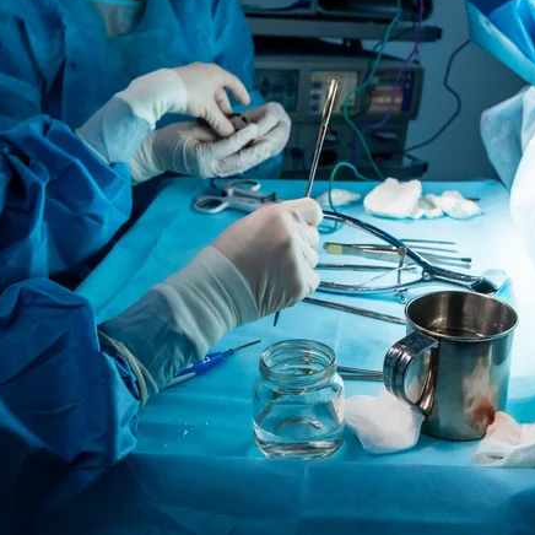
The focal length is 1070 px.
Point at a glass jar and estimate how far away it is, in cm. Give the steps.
Location: (298, 401)
Edge pixels: (297, 340), (301, 458)
Span in the image = √((301 − 297)² + (458 − 340)²) = 118 px
True span ≈ 8.8 cm
Distance = focal length × true span / span in the image = 1070 × 8.8 / 118 = 79.8 cm
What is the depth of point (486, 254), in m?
1.115
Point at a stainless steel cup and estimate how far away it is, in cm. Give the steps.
Location: (453, 362)
Edge pixels: (442, 438), (464, 292)
Span in the image = √((464 − 442)² + (438 − 292)²) = 148 px
True span ≈ 10.9 cm
Distance = focal length × true span / span in the image = 1070 × 10.9 / 148 = 78.8 cm
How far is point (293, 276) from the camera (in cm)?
87.7
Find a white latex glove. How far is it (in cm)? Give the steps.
Location: (219, 292)
Edge pixels: (128, 361), (322, 216)
Span in the image = √((322 − 128)² + (361 − 216)²) = 242 px
True span ≈ 19.7 cm
Distance = focal length × true span / span in the image = 1070 × 19.7 / 242 = 87.1 cm
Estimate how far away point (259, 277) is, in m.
0.879
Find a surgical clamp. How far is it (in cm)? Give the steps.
Location: (319, 145)
Edge pixels: (275, 324), (334, 79)
Span in the image = √((334 − 275)² + (324 − 79)²) = 252 px
True span ≈ 20.8 cm
Distance = focal length × true span / span in the image = 1070 × 20.8 / 252 = 88.3 cm
